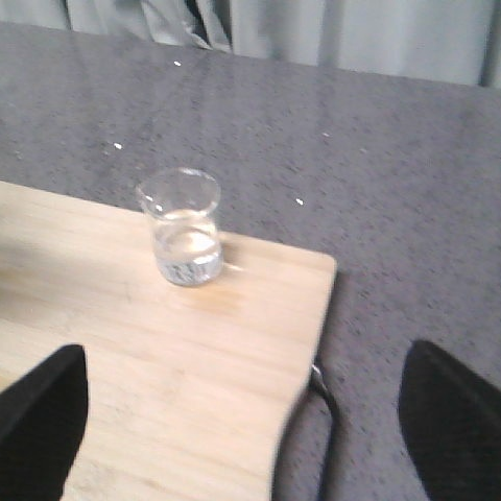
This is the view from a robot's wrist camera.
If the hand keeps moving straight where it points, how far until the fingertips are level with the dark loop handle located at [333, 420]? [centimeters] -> 12.3 centimeters.
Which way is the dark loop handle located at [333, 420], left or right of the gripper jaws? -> Right.
